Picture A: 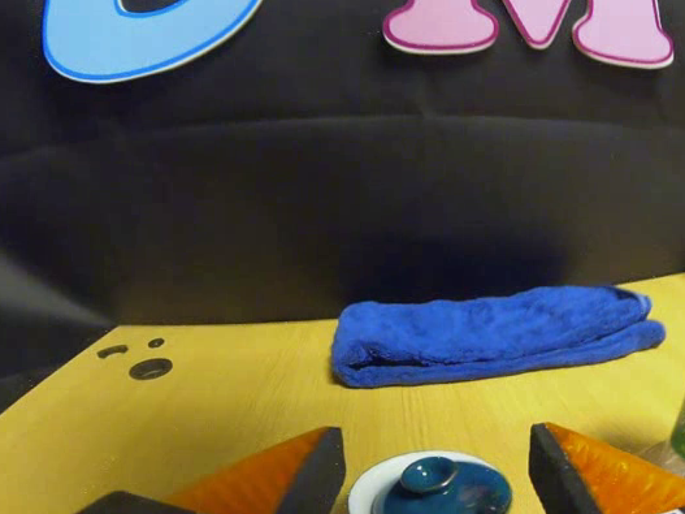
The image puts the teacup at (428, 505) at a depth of 15.1cm.
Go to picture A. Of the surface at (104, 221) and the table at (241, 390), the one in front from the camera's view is the table at (241, 390).
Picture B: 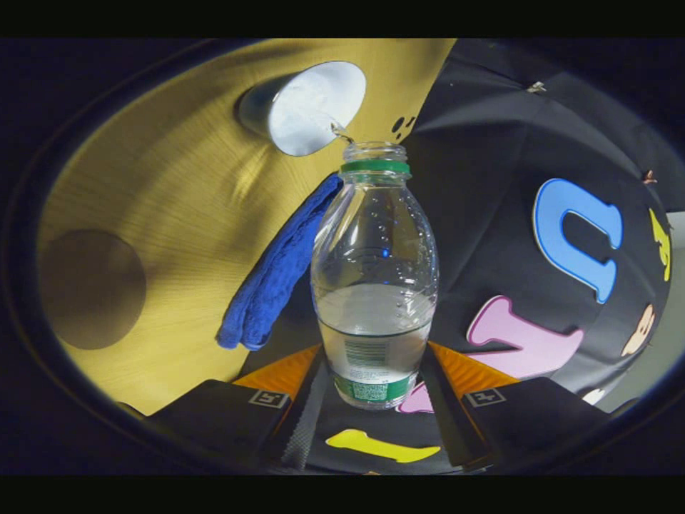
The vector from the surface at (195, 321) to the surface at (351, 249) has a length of 19.5cm.
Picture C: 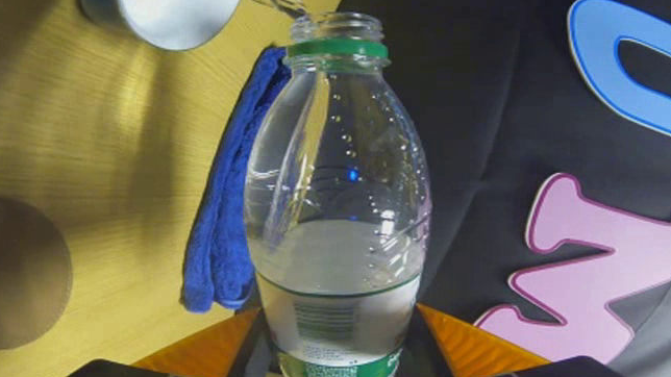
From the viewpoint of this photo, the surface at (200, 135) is 23.4cm away.
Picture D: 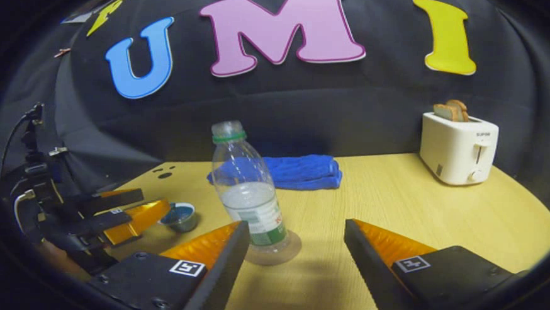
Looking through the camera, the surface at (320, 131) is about 48.5cm away.
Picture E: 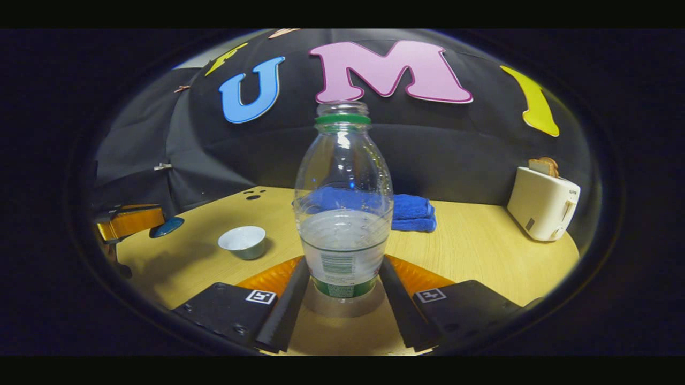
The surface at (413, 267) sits 11.2cm from the camera.
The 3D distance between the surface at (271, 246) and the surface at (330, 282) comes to 19.4cm.
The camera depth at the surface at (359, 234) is 9.4cm.
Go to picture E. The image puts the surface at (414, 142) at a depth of 32.2cm.
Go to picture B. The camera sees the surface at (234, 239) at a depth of 19.2cm.
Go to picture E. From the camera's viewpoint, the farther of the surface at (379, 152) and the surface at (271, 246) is the surface at (271, 246).
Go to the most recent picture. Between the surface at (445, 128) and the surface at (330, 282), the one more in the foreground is the surface at (330, 282).
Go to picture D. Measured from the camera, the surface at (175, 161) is 66.1cm away.
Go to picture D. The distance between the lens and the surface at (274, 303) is 15.0cm.
